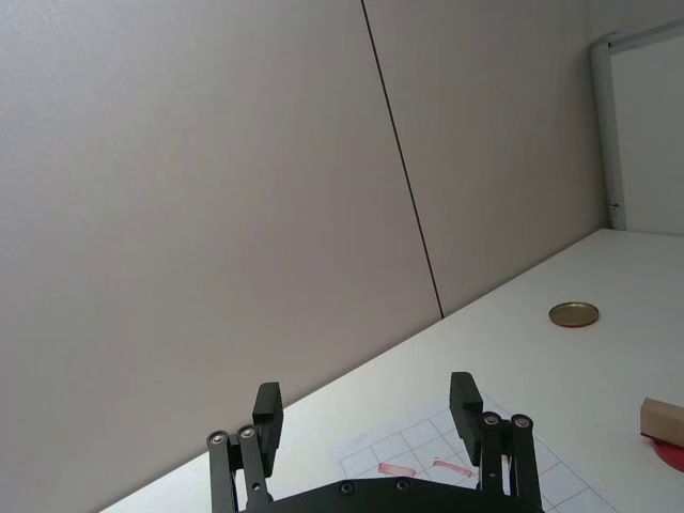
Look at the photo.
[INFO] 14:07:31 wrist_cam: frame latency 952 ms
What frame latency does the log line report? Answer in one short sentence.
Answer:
The log line reports a frame latency of 952 ms.
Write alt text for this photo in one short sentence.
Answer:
A black two-fingered gripper over a white table with a sheet of gridded paper, a round gold-coloured lid-like object and a brown block near the right edge.
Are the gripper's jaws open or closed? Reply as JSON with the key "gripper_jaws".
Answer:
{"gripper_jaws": "open"}
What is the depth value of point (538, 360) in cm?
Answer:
The depth is 50.8 centimetres.
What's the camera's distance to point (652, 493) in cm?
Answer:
35.0 centimetres.
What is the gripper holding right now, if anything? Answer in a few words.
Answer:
Nothing, it's empty.
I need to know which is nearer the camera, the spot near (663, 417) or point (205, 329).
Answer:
The spot near (663, 417) is closer.
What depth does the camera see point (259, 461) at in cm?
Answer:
It's roughly 15.2 centimetres from the lens.
